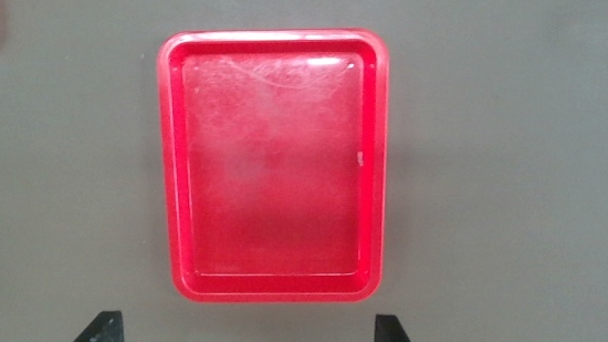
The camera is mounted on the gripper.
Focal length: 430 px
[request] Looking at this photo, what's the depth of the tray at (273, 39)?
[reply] Approx. 49.3 centimeters
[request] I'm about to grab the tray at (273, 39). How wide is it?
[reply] Approx. 26.7 centimeters
